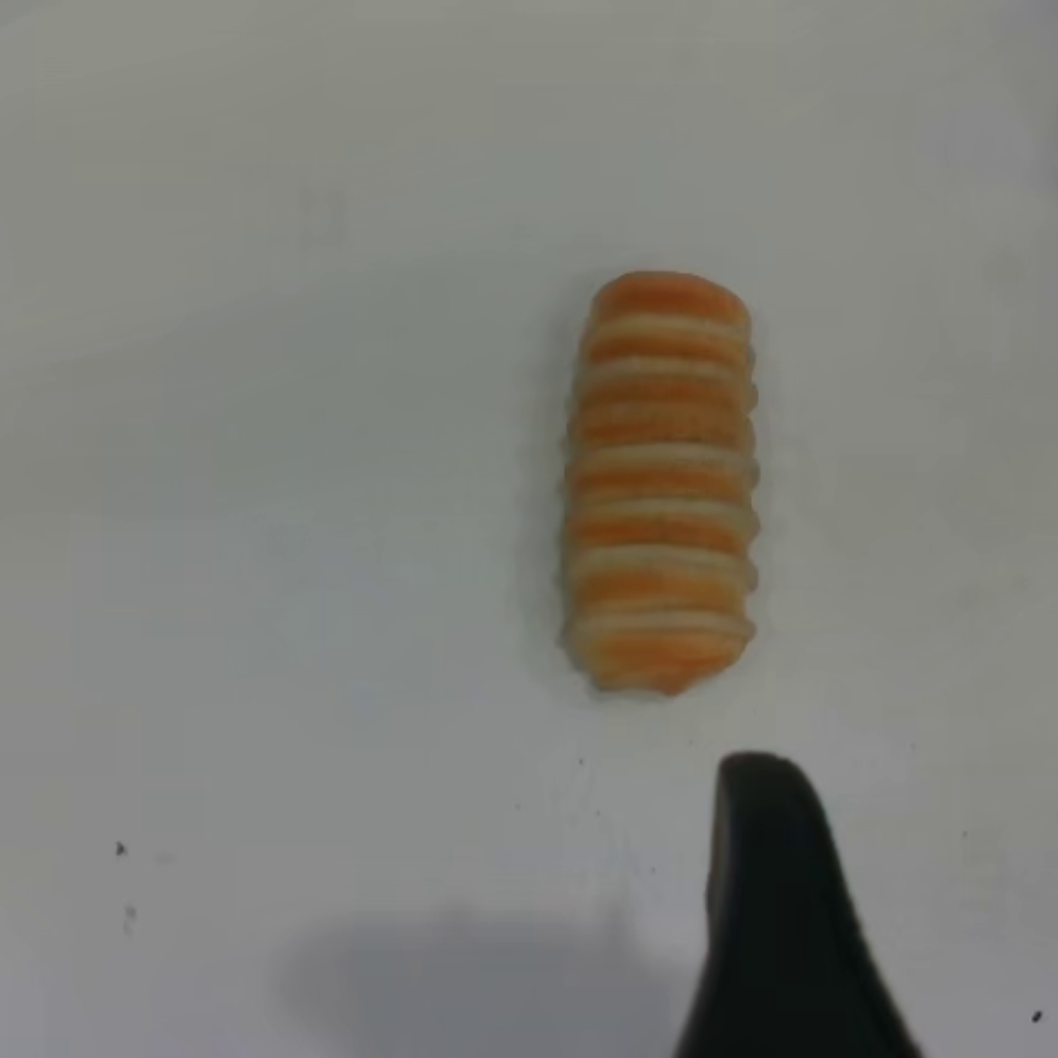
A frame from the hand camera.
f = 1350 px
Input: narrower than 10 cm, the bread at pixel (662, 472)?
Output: Yes.
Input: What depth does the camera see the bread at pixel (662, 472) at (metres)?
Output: 0.450 m.
